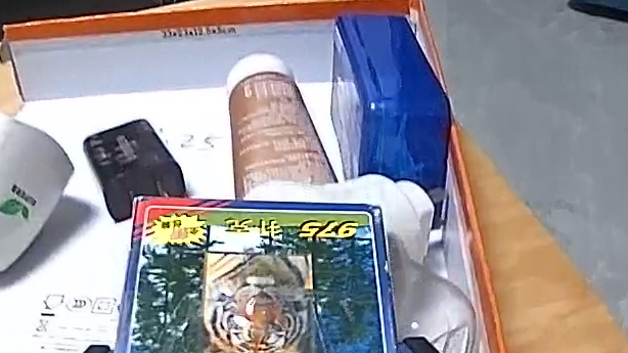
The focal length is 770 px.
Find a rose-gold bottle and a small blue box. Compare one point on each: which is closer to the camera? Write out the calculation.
Rose-gold bottle: pixel (273, 130), depth ~ 32.8 cm
Small blue box: pixel (392, 112), depth ~ 28.6 cm
Compare the depths: 28.6 < 32.8
Closer: small blue box
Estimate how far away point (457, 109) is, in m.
1.11
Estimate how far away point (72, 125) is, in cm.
40.4
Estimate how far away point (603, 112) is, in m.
1.07
